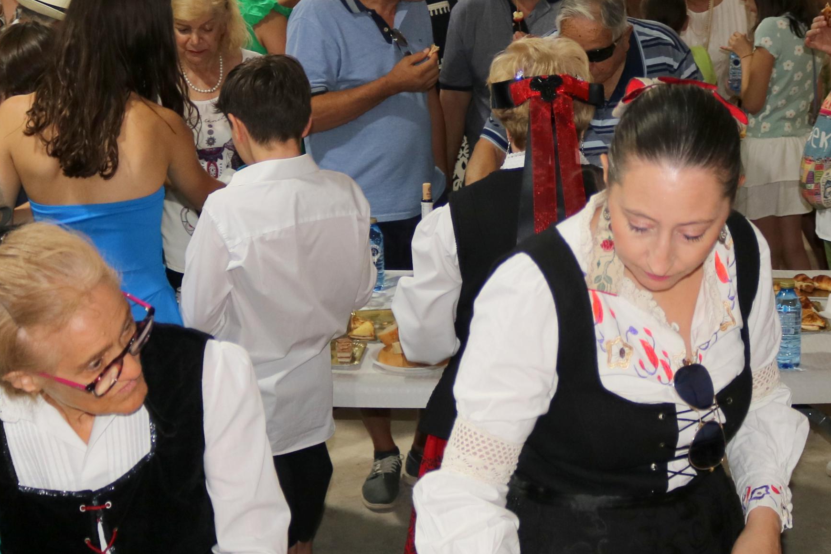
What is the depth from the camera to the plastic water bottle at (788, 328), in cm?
306.6
